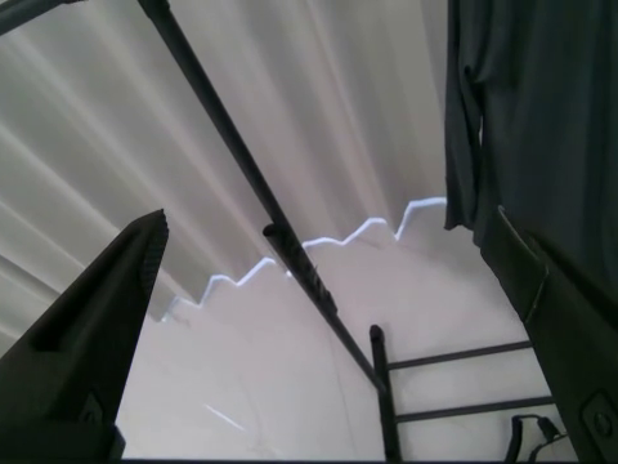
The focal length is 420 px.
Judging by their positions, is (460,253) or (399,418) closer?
(399,418)

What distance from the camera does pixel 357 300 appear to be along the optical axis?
1.352 metres

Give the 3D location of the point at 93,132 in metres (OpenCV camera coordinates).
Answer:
(-0.549, -0.254, 1.038)

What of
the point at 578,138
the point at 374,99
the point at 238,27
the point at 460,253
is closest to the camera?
the point at 578,138

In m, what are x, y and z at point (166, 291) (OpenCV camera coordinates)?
(-0.524, 0.222, 1.520)

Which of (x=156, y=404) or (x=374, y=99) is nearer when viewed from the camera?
(x=374, y=99)

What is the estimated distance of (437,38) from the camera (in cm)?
103.8

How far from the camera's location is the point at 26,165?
1.046m

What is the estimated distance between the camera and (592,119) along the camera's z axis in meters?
0.473

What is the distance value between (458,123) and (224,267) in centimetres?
106.5

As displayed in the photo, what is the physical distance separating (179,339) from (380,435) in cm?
77.5

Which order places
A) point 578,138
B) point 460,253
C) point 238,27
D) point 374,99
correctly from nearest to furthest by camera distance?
point 578,138
point 238,27
point 374,99
point 460,253

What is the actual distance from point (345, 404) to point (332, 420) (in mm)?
57

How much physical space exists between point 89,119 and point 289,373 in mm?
897

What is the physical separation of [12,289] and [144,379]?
53.5 cm

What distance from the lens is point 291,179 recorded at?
130.8 cm

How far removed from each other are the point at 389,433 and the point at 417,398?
0.122 m

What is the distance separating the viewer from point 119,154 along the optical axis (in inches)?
43.08

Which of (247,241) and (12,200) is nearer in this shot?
(12,200)

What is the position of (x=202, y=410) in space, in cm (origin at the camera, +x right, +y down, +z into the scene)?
(-33.1, 55.8, 128.5)

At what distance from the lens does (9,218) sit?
1137 millimetres

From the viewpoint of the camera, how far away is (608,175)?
1.658 ft

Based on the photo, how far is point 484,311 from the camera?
119.5 cm
